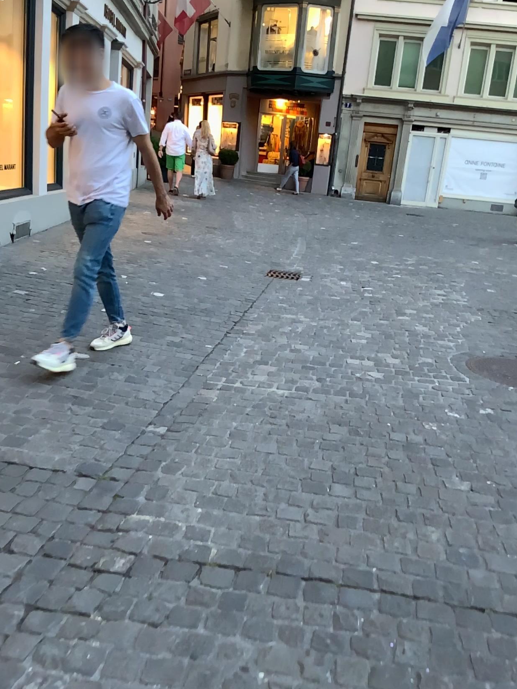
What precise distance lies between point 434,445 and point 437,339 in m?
1.89

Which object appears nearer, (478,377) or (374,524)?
(374,524)

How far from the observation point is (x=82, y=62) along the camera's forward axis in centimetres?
325

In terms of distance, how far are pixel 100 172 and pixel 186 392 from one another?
1220mm

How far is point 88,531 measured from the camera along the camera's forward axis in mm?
2179

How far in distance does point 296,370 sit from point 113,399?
115 cm

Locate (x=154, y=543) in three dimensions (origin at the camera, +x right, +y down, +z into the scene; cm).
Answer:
(-33, 63, 214)

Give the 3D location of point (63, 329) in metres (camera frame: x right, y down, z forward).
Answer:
(-1.05, -0.08, 3.60)

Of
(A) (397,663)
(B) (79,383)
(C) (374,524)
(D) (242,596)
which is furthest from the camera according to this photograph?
(B) (79,383)

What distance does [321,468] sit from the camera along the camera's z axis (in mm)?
2747

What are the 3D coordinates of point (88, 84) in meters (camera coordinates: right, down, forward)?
(-0.86, -1.31, 3.35)

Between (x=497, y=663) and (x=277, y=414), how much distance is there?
1.70m

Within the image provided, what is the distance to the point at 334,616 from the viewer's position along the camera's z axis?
6.10 feet

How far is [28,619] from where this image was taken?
69.6 inches

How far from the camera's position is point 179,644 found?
1.72m

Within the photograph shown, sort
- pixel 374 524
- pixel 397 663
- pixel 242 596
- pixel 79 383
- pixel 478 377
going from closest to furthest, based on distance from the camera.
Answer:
pixel 397 663 → pixel 242 596 → pixel 374 524 → pixel 79 383 → pixel 478 377

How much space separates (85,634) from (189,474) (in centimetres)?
93

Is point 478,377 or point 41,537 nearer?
point 41,537

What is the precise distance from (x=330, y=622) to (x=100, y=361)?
2309 millimetres

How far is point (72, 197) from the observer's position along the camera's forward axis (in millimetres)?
3490

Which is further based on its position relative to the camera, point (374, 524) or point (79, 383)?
point (79, 383)

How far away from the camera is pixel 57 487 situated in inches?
95.4

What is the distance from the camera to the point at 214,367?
389 centimetres
